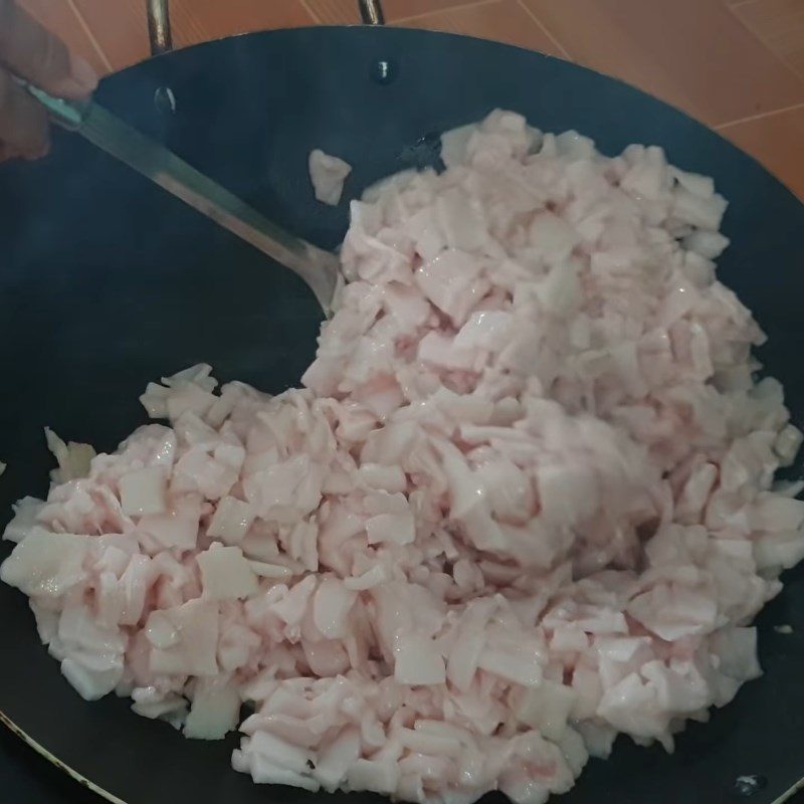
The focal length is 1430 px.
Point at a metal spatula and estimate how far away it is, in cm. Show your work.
Location: (197, 192)
Opposite edges: (25, 86), (336, 282)
Apparent span = √((336 − 25)² + (282 − 86)²) = 368 px
Actual span ≈ 18.0 cm
Distance from the camera = focal length × actual span / apparent span = 1430 × 18.0 / 368 = 69.9 cm
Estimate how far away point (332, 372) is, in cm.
71.3
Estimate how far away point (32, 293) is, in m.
0.698
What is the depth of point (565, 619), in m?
0.633
